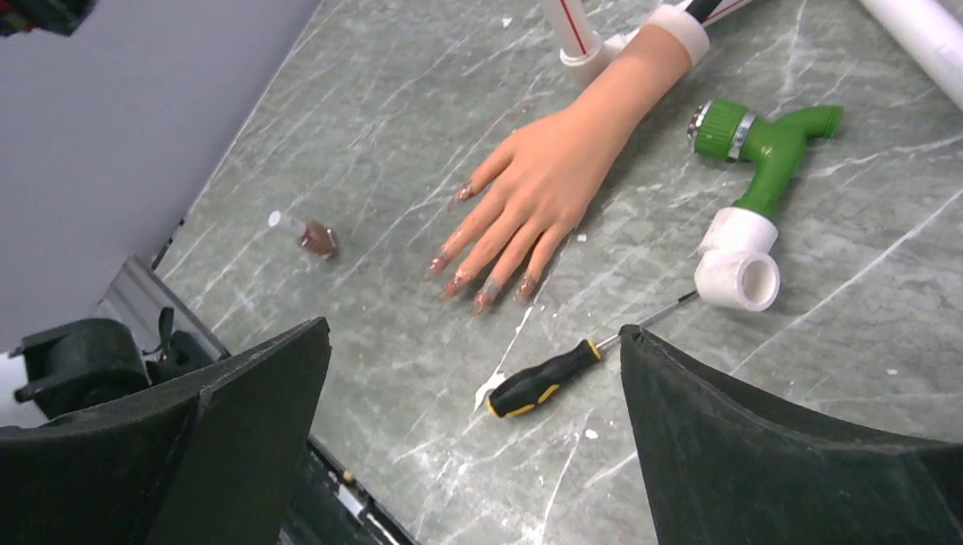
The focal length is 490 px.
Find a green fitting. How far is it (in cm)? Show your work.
Position in the image: (734, 135)
Endpoints: (707, 102), (798, 164)
Span in pixels = √((798 − 707)² + (164 − 102)²) = 110 px
Actual span ≈ 6.9 cm
Depth = focal length × actual span / span in pixels = 490 × 6.9 / 110 = 30.7 cm
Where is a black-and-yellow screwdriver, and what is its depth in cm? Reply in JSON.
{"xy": [529, 386], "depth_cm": 33.4}
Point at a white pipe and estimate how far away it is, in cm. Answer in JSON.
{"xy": [924, 28], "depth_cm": 29.7}
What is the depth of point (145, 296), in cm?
62.3
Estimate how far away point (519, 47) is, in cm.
47.4
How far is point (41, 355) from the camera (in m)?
0.384
